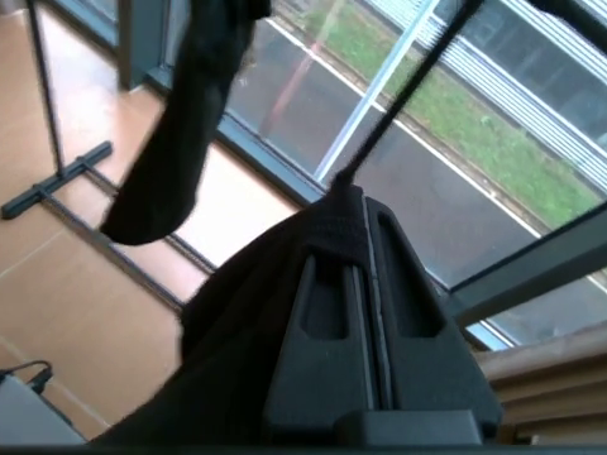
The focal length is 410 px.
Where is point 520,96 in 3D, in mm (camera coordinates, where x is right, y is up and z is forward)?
(578, 347, 1054)

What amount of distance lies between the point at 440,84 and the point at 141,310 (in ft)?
3.690

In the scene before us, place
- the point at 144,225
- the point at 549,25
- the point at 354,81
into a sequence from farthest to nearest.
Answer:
the point at 354,81 → the point at 549,25 → the point at 144,225

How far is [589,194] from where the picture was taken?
3.624 feet

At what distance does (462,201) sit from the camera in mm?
1355

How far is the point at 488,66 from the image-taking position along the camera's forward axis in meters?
1.053

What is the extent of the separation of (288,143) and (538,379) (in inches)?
47.48

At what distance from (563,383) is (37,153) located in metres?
1.856

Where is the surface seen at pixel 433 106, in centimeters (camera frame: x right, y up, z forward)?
(39.2, 36.1, 120.8)

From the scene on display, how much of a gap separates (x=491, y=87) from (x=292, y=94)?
0.685 metres

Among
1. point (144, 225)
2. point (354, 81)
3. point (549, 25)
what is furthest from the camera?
point (354, 81)

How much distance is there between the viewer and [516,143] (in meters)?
1.135

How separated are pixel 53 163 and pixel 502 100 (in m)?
1.393

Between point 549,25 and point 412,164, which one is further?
point 412,164

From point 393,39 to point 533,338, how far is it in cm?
121.2

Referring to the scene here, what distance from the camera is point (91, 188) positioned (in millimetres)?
1459

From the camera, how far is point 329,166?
1.598 meters

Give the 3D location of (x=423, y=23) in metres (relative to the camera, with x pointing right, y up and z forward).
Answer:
(0.323, 0.547, 1.079)

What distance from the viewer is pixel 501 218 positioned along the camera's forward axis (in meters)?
1.311

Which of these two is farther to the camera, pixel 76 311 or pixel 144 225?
pixel 76 311

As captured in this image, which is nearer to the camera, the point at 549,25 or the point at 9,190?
the point at 549,25

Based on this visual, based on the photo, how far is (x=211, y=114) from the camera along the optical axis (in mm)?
607

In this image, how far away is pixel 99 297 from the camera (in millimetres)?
1256
